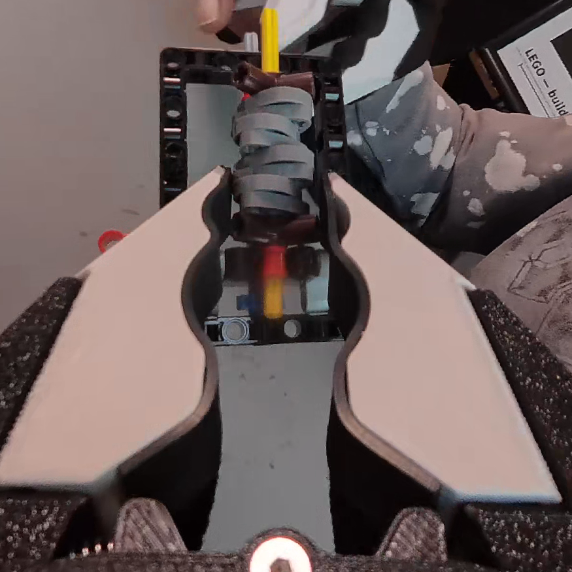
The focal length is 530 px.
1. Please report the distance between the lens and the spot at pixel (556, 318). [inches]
~12.8in
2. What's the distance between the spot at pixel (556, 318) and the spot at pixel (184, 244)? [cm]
~29.0cm
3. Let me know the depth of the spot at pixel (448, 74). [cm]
~224.0cm
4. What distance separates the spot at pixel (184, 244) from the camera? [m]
~0.104m
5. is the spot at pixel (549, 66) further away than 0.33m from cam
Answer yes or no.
Yes
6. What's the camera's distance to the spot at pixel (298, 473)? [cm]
~24.5cm
